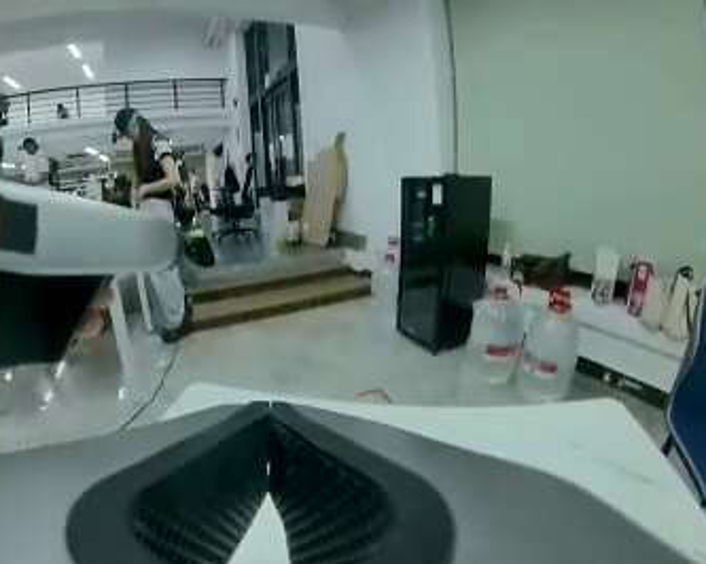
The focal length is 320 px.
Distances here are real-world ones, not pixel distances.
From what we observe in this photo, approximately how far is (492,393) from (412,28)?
2690 millimetres

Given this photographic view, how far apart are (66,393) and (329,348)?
1.70 meters

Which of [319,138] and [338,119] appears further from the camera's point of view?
[319,138]

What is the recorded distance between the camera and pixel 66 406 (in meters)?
1.31

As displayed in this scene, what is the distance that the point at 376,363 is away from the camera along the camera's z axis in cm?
199.0

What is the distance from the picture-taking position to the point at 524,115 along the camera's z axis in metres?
1.92

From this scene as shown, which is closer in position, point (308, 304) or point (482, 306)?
point (482, 306)

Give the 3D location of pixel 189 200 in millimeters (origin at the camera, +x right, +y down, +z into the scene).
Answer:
(-1174, -591, 2072)

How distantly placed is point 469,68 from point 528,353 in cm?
201.0

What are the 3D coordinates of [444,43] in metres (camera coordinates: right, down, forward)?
(0.804, -1.839, 2.171)

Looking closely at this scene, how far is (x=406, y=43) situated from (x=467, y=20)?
542 millimetres

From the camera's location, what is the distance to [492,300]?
5.547ft

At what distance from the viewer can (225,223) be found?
4462 millimetres

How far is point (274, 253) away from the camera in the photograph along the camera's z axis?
3.60 meters

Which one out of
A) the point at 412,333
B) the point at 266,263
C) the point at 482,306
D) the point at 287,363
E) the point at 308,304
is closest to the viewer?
the point at 482,306

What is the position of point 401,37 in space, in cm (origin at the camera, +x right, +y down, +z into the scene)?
(50.6, -204.8, 232.7)

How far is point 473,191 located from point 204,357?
198.6 centimetres

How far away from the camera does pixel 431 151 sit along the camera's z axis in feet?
8.04

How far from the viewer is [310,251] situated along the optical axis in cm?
360.7

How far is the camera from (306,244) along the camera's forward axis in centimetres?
389.8

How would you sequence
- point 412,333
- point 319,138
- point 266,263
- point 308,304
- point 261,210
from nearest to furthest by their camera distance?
point 412,333
point 308,304
point 266,263
point 319,138
point 261,210

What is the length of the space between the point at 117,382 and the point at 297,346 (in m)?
1.19

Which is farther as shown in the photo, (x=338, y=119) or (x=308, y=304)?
(x=338, y=119)
